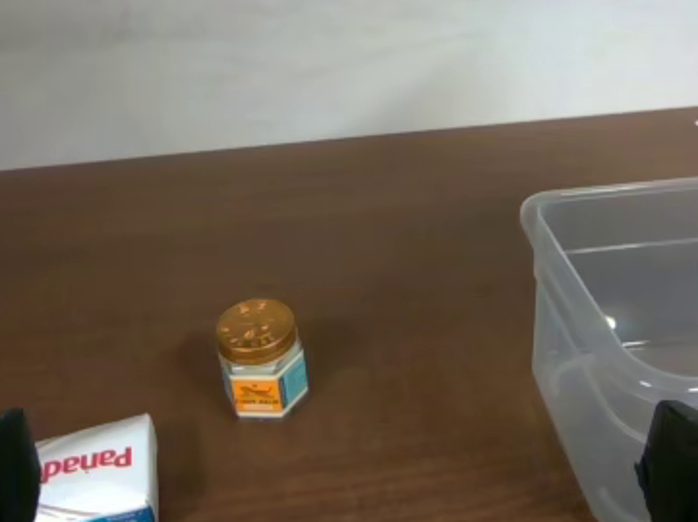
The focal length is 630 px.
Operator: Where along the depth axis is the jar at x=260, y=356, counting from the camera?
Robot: 0.292 m
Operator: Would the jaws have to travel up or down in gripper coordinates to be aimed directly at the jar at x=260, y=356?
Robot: down
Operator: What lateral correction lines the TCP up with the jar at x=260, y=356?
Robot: 0.040 m to the left
